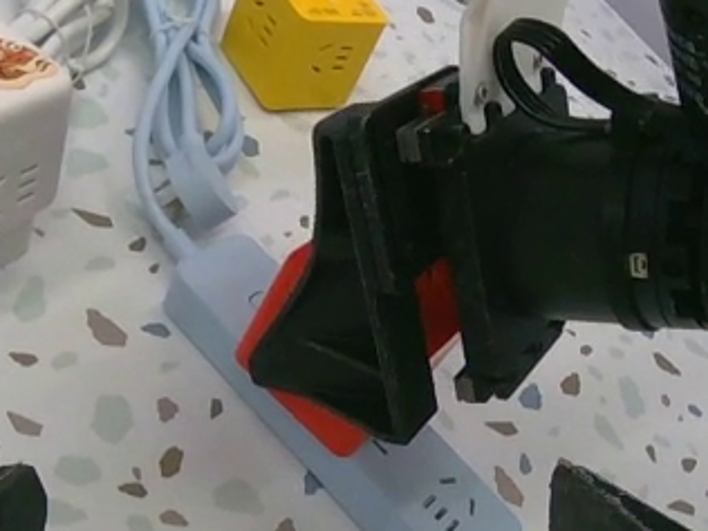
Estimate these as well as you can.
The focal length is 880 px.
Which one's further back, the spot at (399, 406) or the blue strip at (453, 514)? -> blue strip at (453, 514)
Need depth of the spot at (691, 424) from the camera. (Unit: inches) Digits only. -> 18.8
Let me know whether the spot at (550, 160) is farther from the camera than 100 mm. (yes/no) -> Yes.
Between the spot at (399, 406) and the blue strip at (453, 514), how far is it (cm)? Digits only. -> 9.3
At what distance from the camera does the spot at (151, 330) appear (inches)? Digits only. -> 14.1
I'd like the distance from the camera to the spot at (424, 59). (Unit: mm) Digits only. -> 599
